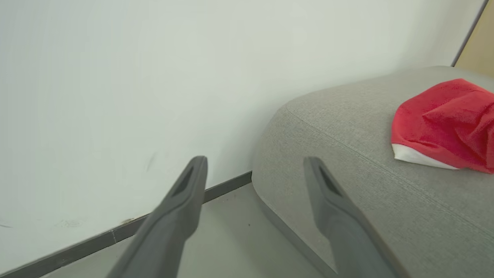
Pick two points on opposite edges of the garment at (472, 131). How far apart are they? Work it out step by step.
Actual span ≈ 10.5 cm
Edges: (467, 168), (479, 86)
Span in pixels = √((479 - 467)² + (168 - 86)²) = 83 px
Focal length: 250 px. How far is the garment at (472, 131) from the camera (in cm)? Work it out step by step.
Depth = focal length · actual span / span in pixels = 250 · 10.5 / 83 = 31.6 cm
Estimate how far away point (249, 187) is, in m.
0.737
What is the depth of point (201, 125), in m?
0.526
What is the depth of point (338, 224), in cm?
7.5
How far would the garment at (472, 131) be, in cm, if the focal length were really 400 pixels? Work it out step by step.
Depth = focal length · actual span / span in pixels = 400 · 10.5 / 83 = 50.6 cm
